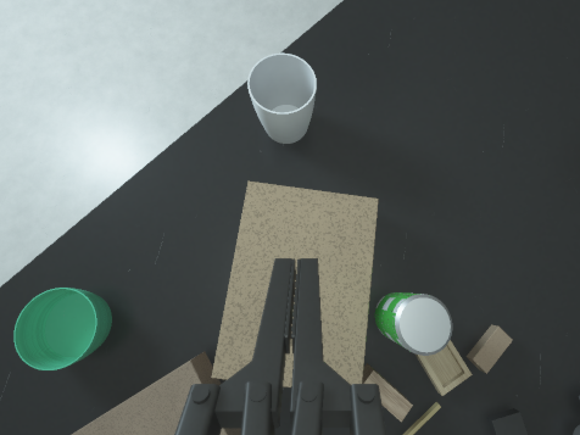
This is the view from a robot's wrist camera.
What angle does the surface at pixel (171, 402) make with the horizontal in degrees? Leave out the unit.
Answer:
0
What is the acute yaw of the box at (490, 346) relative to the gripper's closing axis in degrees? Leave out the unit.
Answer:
45
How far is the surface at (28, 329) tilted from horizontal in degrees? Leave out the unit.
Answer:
84
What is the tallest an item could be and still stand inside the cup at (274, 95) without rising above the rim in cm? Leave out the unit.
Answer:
11.4
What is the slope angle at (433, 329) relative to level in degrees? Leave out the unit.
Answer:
0
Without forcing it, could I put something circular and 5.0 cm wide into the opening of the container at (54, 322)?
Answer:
yes
